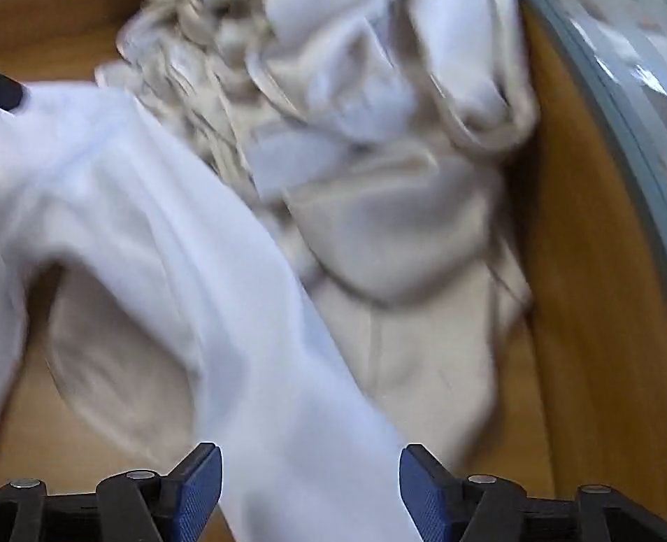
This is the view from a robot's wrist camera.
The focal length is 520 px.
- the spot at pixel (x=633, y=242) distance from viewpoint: 20 cm
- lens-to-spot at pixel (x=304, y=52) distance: 29 cm
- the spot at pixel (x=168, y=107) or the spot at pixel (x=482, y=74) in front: the spot at pixel (x=482, y=74)
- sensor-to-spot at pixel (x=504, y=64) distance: 28 cm
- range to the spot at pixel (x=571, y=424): 25 cm
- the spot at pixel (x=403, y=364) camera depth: 28 cm
